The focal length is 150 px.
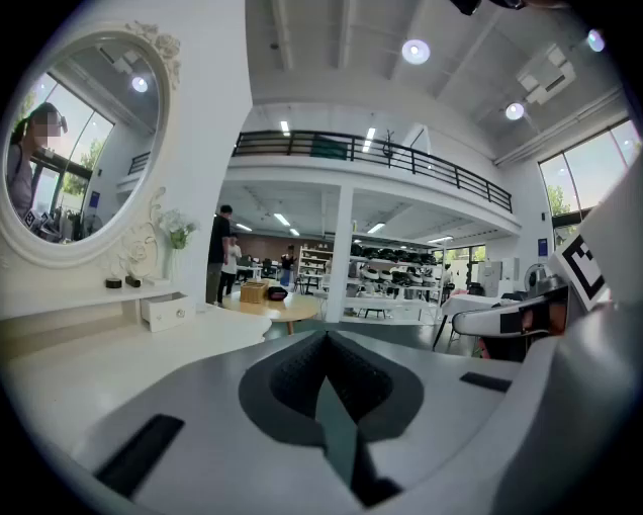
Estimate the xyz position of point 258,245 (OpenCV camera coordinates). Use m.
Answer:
(-2.119, -0.405, 4.895)

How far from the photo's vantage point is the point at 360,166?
2462 millimetres

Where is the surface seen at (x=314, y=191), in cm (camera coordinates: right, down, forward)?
(-14.0, -137.8, 303.4)

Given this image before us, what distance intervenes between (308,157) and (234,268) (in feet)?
9.009

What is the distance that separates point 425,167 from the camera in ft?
8.877

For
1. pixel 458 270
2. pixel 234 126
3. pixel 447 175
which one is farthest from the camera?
pixel 458 270

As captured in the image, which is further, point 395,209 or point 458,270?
point 458,270

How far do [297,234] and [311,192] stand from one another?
1.943 metres

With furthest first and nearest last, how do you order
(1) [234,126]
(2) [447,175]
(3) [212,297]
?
(2) [447,175]
(3) [212,297]
(1) [234,126]

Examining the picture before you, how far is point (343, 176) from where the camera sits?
250.1cm

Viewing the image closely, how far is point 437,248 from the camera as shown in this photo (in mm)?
2621

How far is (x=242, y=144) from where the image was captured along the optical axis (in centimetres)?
268.2

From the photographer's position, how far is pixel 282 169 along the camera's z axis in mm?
2555

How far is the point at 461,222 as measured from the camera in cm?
343.6

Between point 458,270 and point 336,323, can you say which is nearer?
point 336,323

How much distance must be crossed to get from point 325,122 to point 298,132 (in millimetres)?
936

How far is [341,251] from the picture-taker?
2489mm

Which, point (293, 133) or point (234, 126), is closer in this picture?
point (234, 126)

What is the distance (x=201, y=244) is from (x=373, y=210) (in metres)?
3.768

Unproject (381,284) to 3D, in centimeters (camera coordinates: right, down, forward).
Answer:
(106.3, 48.6, 256.5)

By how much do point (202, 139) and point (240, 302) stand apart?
84.8cm

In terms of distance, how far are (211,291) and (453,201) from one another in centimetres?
507.3

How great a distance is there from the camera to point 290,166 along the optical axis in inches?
98.59
